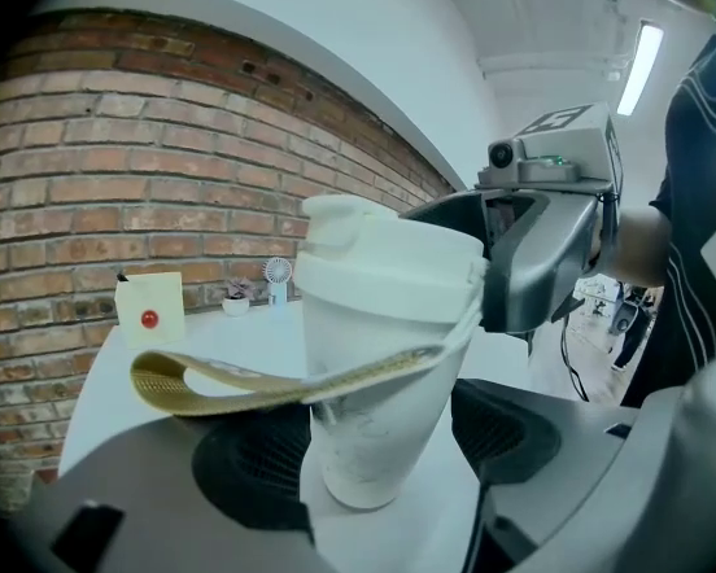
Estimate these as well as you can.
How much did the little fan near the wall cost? The photo can't show what the fan cost, so I can't tell.
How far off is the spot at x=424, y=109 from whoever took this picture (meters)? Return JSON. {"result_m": 0.601}
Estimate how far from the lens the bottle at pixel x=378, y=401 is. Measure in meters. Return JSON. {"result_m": 0.058}
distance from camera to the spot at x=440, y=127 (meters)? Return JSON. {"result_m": 0.705}
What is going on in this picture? A gripper is around a white lidded cup with a strap at a white table, with a brick wall, a small fan and a potted plant behind it, and a person standing at the right.
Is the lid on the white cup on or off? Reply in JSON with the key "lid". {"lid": "on"}
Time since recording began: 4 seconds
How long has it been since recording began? It has been 4 seconds since recording began.
